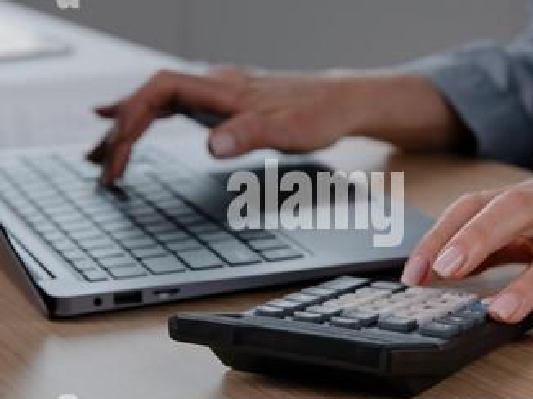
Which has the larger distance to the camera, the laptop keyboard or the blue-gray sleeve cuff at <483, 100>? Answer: The blue-gray sleeve cuff.
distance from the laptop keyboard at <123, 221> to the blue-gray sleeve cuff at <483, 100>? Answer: 1.3 ft.
